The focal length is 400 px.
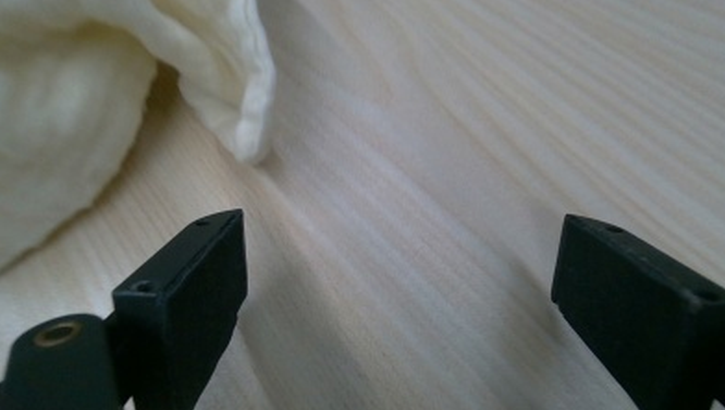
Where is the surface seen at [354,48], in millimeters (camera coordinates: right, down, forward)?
(-3, -57, 145)

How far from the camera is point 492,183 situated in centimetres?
12.2

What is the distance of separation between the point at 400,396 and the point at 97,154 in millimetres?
110

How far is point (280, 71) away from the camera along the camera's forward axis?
0.140 metres

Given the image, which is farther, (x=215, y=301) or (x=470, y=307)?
(x=470, y=307)

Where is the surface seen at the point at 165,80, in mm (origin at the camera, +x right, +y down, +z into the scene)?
(-68, -43, 138)

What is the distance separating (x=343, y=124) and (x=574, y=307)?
0.084m

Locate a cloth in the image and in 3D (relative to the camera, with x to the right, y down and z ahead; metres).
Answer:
(60, 93), at (-0.082, -0.030, 0.108)

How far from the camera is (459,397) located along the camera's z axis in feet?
0.315

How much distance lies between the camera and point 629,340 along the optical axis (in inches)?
2.82

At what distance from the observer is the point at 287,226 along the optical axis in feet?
0.378

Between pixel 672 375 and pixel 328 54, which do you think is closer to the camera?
pixel 672 375

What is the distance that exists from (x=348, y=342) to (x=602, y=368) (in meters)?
0.063

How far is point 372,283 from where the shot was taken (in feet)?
0.355

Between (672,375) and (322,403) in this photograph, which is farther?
(322,403)

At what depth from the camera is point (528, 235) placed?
115 mm

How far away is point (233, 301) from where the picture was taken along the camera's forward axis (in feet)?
0.257

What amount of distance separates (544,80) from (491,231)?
0.208 ft
